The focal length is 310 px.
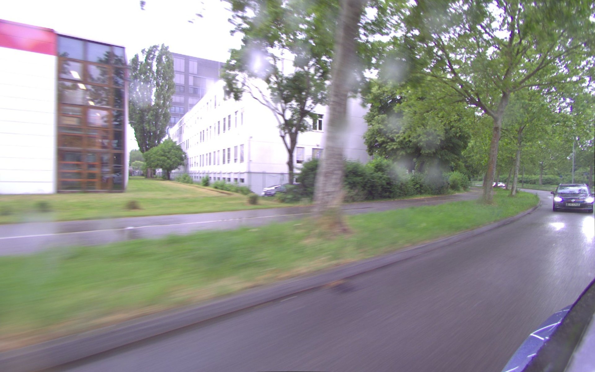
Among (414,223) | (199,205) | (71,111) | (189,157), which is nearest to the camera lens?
(414,223)

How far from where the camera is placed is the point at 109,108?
18.7m

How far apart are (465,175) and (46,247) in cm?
5003

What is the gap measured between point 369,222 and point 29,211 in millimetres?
11165

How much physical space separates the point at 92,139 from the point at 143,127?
5336 centimetres

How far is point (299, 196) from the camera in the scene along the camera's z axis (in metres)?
16.9

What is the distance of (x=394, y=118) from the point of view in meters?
31.3

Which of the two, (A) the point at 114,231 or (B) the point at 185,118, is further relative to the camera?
(B) the point at 185,118

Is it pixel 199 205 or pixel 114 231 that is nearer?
pixel 114 231

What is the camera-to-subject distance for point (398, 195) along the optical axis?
79.6 feet

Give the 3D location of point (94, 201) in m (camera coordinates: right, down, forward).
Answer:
(-8.39, 0.76, 13.00)

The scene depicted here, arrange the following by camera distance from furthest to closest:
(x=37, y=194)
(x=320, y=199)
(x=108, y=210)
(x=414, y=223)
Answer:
(x=37, y=194) → (x=108, y=210) → (x=414, y=223) → (x=320, y=199)

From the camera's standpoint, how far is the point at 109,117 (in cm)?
1870

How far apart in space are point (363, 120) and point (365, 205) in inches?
953

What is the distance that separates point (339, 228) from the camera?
7.77 metres

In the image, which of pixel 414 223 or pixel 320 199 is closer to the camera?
pixel 320 199

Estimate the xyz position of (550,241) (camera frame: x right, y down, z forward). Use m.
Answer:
(6.98, 1.53, 8.35)

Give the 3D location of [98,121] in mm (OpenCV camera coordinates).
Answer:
(-11781, -3524, 18599)

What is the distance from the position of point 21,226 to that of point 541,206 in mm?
26973

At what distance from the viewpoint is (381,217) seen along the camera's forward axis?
36.4 feet

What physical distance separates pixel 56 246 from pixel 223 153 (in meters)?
35.3

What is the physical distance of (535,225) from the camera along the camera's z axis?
1134cm

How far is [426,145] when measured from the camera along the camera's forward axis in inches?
1167
